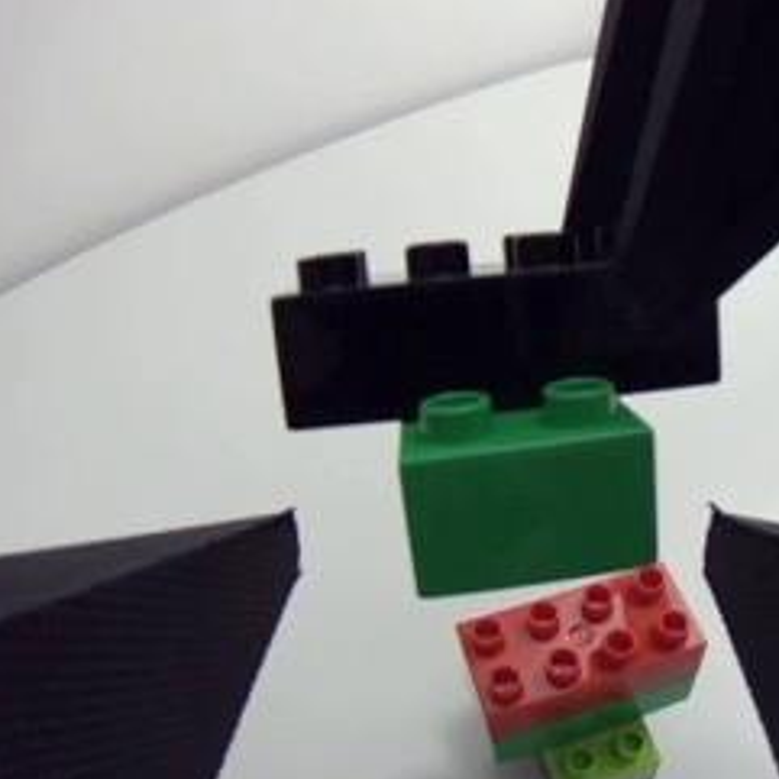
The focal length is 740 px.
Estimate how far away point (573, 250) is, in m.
0.117
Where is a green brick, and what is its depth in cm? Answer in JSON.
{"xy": [525, 480], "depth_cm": 8.8}
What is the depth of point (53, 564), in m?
0.066
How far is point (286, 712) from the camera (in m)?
0.247
